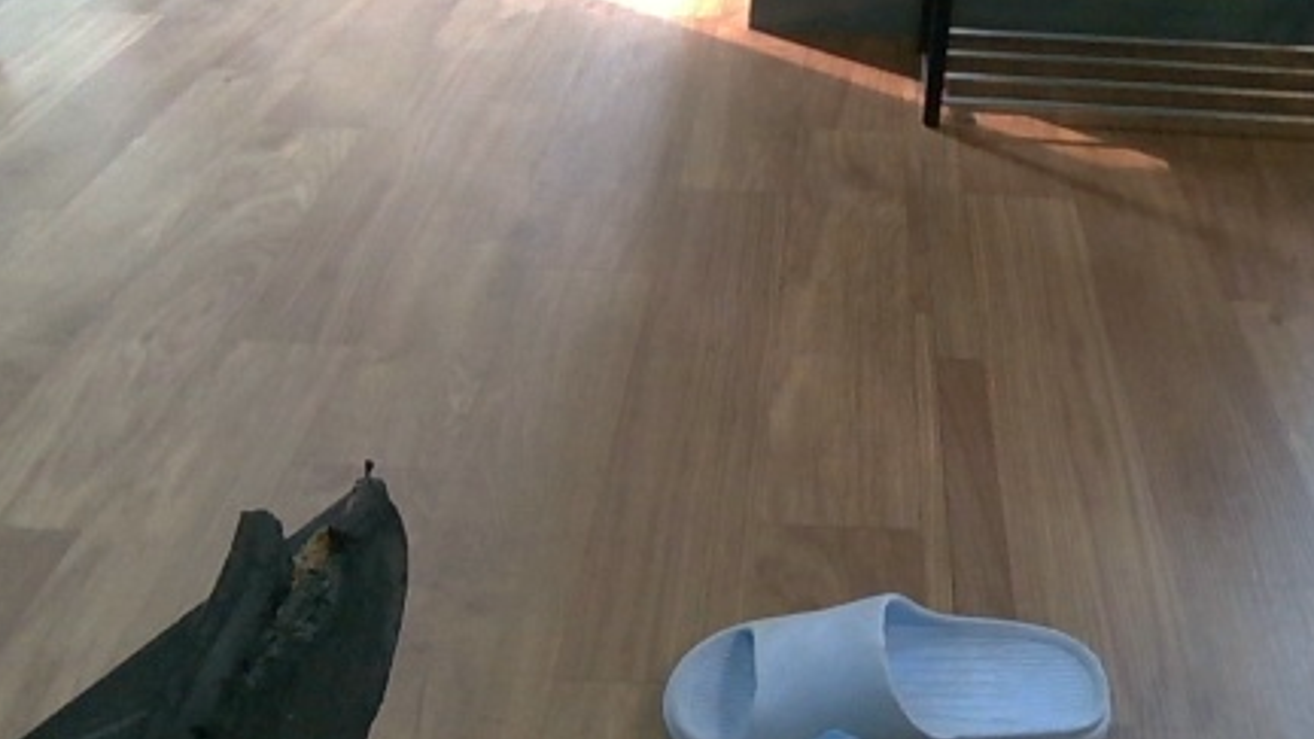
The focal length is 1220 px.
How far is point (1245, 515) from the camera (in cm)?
78.3
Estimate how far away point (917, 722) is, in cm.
61.7
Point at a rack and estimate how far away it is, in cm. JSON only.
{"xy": [983, 68], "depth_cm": 135.5}
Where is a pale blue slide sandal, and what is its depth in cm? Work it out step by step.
Pixel: (877, 685)
Edge pixels: (663, 707), (1102, 666)
Size in pixels = √((1102 − 663)² + (707 − 666)²) = 441 px
Actual size ≈ 24.2 cm
Depth = focal length × actual size ÷ size in pixels = 1220 × 24.2 ÷ 441 = 66.9 cm
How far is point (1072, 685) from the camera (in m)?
0.654
